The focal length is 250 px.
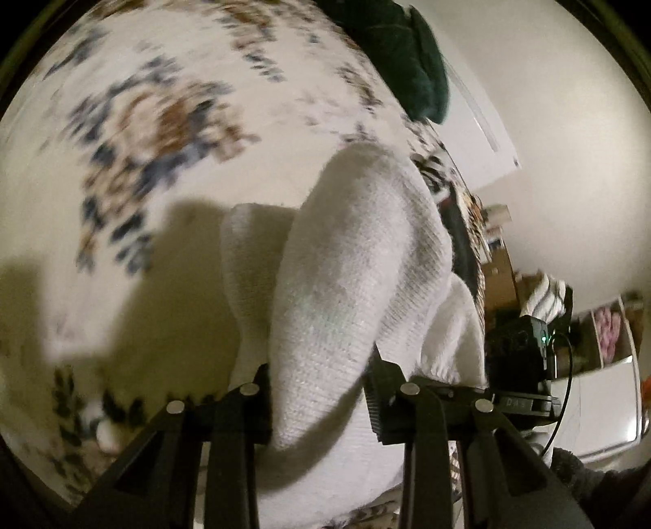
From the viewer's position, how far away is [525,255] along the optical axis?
166.4 cm

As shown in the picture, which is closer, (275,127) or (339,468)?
(339,468)

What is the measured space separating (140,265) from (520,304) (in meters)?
2.323

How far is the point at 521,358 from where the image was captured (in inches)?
5.68

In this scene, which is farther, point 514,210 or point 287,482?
point 514,210

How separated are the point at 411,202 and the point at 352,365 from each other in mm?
76

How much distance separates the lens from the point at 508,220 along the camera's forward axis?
59.46 inches

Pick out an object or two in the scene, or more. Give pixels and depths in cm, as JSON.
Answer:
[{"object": "floral bedspread", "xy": [143, 122], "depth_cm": 14.2}]

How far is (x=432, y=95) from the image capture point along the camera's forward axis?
0.857 m

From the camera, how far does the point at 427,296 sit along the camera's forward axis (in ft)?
0.407

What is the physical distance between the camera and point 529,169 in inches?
46.45

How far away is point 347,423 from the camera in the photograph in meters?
0.093

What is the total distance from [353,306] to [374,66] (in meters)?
1.125

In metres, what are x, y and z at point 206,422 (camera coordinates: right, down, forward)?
(-0.041, 0.048, 0.066)

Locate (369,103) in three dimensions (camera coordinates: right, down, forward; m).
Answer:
(0.117, -0.512, 0.598)

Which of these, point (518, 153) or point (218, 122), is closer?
point (218, 122)

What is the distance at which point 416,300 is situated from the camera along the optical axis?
12.4 cm

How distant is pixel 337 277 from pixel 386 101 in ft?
3.284
